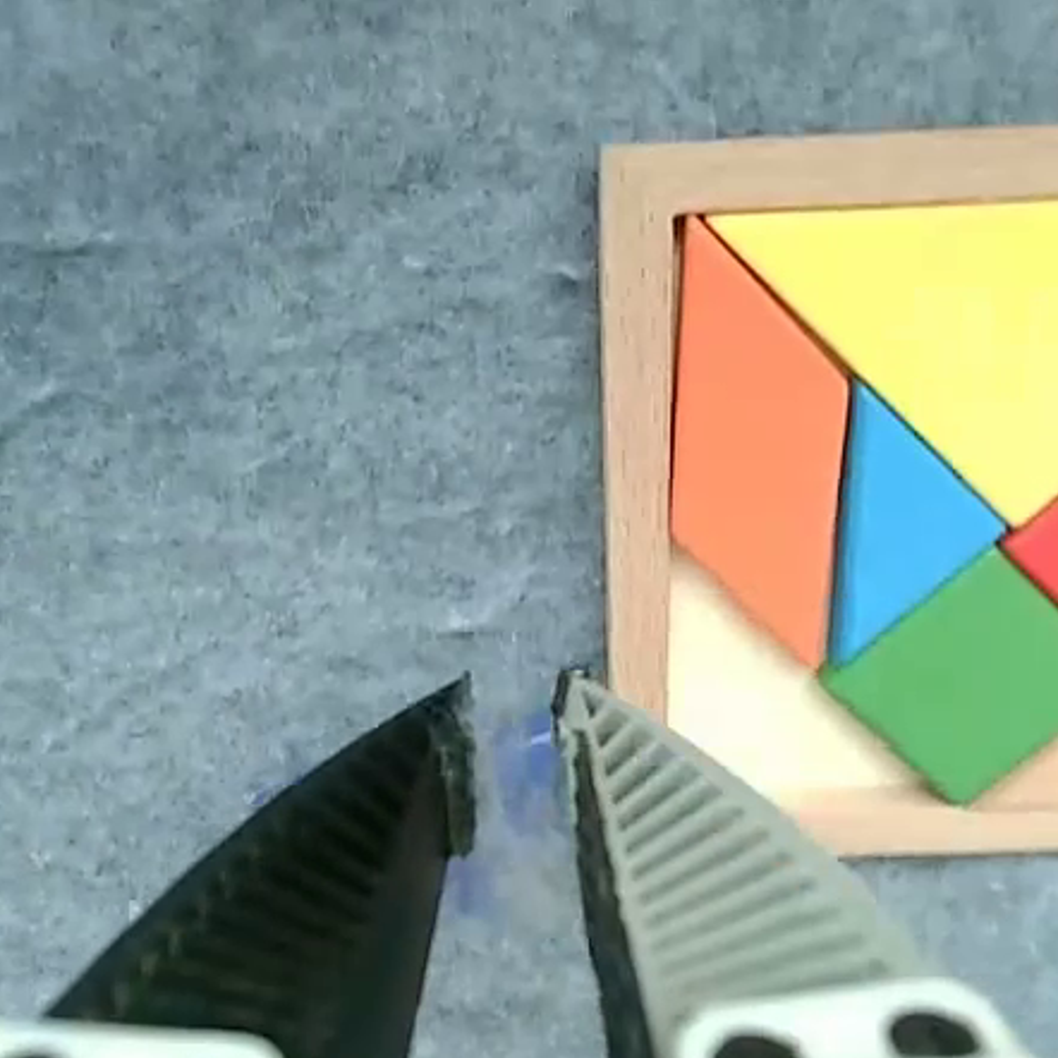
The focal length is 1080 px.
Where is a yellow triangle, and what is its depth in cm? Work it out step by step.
Location: (1028, 329)
Opposite edges: (1002, 205), (1016, 523)
Span in pixels = sqrt((1016 - 1002)^2 + (523 - 205)^2) = 318 px
Physical span ≈ 4.6 cm
Depth = focal length * physical span / span in pixels = 1080 * 4.6 / 318 = 15.6 cm
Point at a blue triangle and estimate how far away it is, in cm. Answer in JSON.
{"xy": [917, 525], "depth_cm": 16.5}
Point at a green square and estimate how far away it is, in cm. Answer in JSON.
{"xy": [975, 680], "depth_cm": 17.5}
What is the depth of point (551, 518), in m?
0.177
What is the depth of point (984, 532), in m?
0.165
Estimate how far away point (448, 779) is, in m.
0.122
